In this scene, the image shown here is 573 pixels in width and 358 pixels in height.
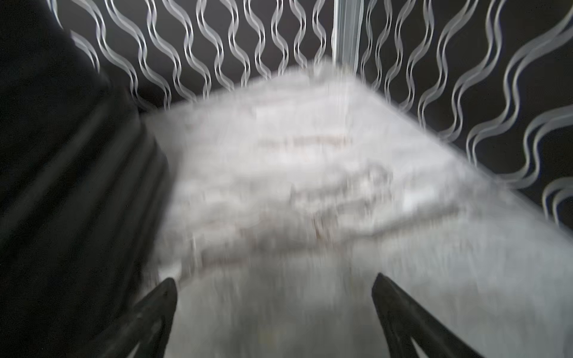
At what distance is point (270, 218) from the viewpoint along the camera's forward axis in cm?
18.7

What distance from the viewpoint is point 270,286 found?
150 mm

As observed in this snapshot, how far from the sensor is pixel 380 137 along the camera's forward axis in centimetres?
23.4

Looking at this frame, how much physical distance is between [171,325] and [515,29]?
1.021ft

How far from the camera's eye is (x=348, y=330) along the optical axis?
126 mm

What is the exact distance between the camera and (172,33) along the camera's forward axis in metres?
0.342

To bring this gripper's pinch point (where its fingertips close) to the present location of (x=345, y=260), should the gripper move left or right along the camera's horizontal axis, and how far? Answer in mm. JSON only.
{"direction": "right", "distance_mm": 49}

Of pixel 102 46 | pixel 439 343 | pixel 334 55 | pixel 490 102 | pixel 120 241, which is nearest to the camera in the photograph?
pixel 439 343

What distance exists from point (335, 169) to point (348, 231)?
6.6cm

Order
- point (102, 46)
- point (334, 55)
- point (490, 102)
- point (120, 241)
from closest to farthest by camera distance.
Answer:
point (120, 241) < point (490, 102) < point (102, 46) < point (334, 55)

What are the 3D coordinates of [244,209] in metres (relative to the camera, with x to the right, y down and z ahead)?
(-0.035, 0.030, 0.197)

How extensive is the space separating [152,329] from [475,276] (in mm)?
186

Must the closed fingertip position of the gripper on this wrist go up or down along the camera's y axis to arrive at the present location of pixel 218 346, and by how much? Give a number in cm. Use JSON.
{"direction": "down", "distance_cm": 5.3}

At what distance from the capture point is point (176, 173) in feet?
0.817

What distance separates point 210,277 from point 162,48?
1.227 feet

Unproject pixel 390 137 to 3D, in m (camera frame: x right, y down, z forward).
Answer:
(0.128, -0.043, 0.233)

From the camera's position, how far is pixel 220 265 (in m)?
0.166

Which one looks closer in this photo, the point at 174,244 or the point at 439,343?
the point at 439,343

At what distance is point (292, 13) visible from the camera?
367 mm

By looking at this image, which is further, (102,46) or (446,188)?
(102,46)

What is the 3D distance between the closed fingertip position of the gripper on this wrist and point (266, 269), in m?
0.066

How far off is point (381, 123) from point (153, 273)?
11.24 inches

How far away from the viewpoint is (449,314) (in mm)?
123

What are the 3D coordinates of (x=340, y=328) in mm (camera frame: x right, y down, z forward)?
(39, 90, 127)

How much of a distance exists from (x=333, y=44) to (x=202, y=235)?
0.423m

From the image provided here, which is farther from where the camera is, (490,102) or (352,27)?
(352,27)

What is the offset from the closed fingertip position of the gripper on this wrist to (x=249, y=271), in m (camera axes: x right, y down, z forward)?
(-0.025, 0.019, 0.064)
